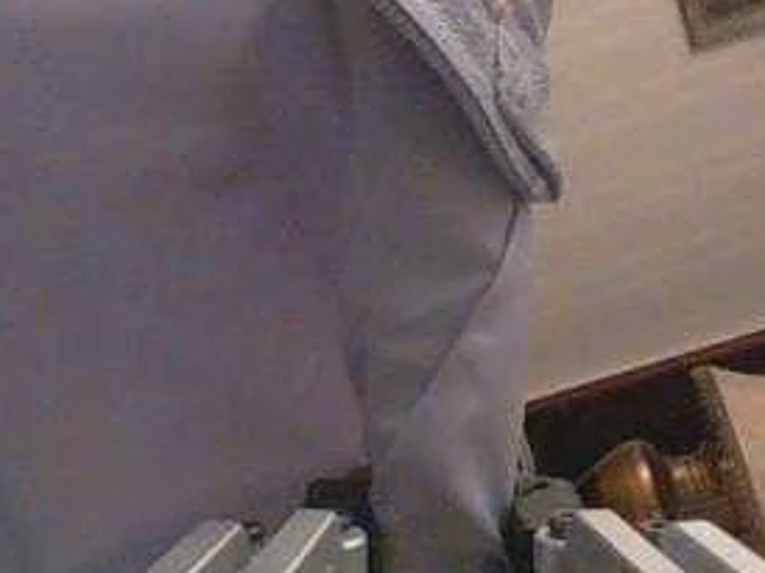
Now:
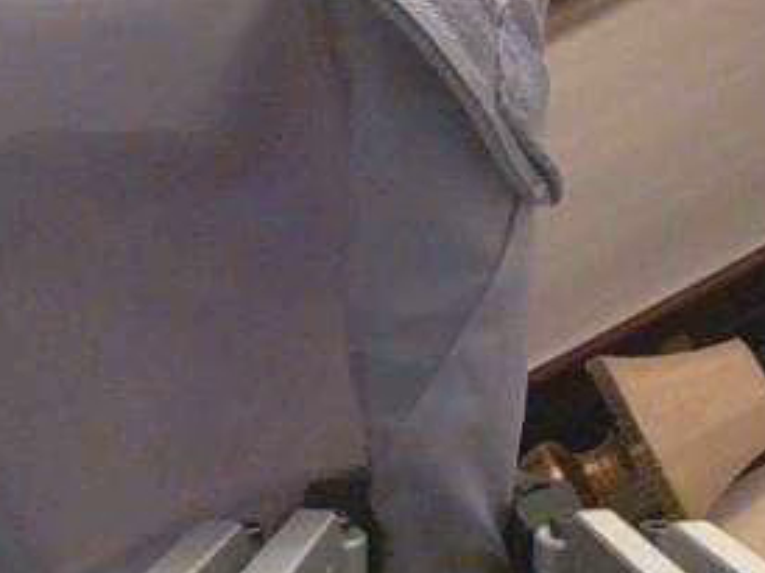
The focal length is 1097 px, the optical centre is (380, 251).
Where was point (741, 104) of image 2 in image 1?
out of view
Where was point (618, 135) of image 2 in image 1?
[754, 156]
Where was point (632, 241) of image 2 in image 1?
[747, 264]
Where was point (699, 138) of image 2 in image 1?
out of view
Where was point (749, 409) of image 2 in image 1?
out of view
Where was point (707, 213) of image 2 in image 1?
out of view
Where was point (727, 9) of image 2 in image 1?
out of view
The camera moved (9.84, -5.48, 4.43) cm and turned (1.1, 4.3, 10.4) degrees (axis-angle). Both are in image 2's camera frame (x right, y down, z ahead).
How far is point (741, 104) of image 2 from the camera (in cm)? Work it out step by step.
In image 1: out of view, so can't triangulate
Depth by eye ≈ 360.5 cm
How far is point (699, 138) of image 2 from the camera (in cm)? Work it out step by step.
In image 1: out of view, so can't triangulate
Depth by eye ≈ 362.9 cm
